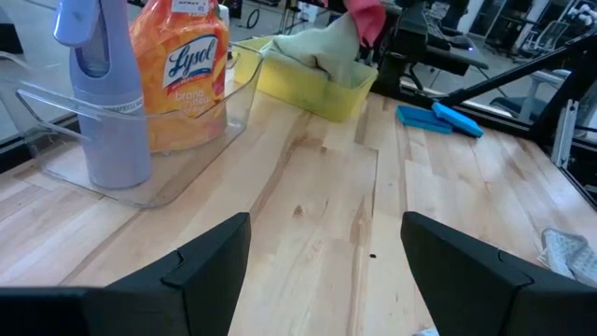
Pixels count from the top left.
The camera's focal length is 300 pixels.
fingertip plane to the purple bottle near <91, 23>: 5in
the purple bottle near <91, 23> alignment move from the gripper axis: left: 6in / up: 3in
